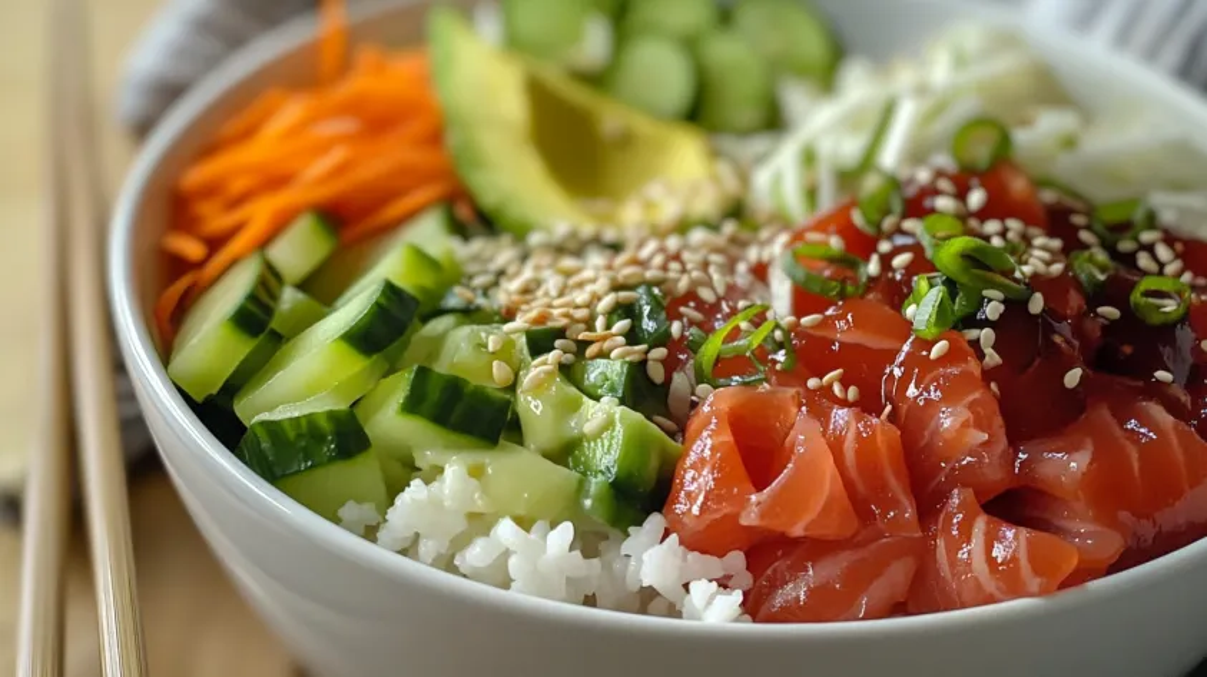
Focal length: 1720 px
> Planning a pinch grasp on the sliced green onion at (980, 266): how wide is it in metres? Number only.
0.007
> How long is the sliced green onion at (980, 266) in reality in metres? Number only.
0.015
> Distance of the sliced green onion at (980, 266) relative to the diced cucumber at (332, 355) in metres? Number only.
0.093
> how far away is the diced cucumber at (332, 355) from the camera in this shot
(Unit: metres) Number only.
0.242
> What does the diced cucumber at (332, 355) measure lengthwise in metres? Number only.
0.030
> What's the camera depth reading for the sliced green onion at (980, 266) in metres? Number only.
0.245
